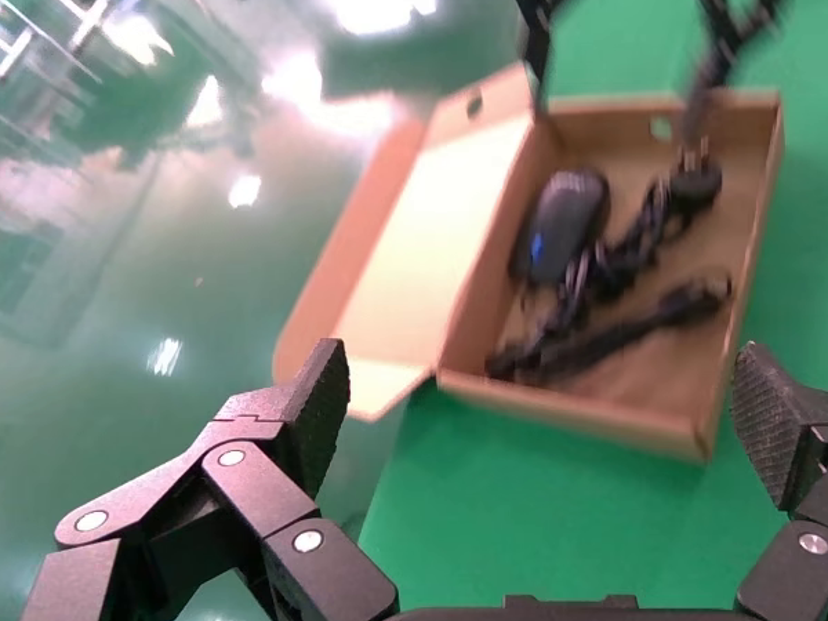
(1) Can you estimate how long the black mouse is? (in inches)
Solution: 3.9 in
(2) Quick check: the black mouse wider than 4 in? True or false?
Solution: false
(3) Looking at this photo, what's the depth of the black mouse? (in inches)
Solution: 17.8 in
